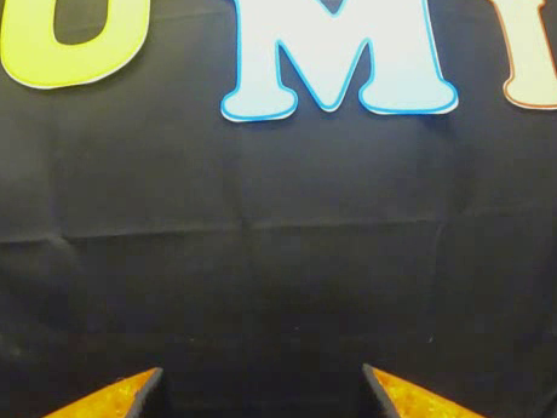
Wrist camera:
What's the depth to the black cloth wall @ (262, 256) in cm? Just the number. 58.7
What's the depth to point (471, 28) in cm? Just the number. 53.9
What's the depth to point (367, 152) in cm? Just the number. 56.4
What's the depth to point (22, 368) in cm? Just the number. 58.4
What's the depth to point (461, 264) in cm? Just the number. 60.2
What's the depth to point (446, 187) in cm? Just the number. 57.8
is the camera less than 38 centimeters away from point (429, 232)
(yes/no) no
